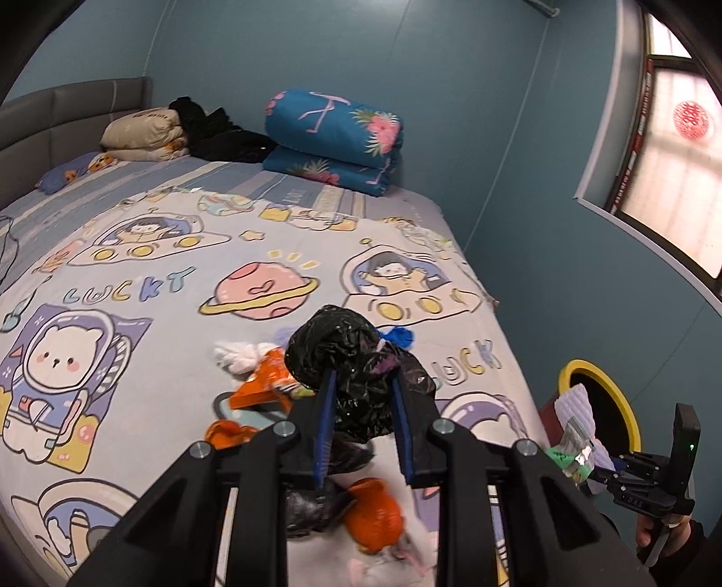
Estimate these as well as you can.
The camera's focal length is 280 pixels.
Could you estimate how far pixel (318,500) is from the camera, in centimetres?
~17.0 cm

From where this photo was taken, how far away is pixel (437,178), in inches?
~60.4 in

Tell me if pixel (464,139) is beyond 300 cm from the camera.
No

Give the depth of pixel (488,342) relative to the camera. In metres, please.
~0.504 m

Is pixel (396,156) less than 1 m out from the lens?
No

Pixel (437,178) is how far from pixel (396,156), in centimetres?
~30.1 cm

